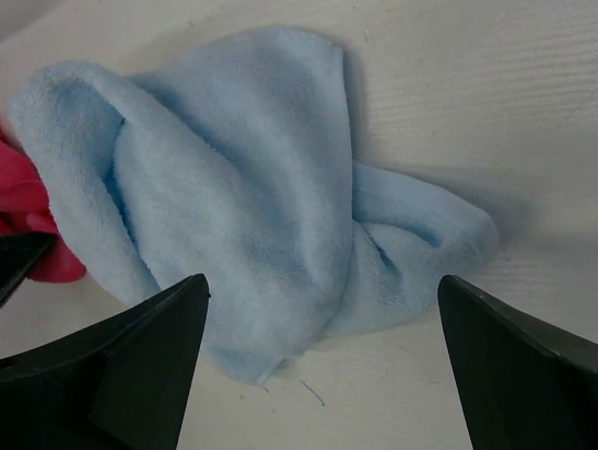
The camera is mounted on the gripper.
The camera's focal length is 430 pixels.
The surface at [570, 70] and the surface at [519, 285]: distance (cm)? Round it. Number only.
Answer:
10
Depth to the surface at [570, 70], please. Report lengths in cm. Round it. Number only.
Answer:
18
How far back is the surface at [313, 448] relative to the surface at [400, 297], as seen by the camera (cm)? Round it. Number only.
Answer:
9
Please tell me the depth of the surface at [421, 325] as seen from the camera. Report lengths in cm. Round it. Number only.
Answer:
24
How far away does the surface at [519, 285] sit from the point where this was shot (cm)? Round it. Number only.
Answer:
21
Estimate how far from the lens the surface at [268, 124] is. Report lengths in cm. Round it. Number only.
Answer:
23
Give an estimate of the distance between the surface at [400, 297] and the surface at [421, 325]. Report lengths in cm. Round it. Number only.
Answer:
4
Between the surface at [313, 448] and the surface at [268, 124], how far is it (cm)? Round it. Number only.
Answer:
23
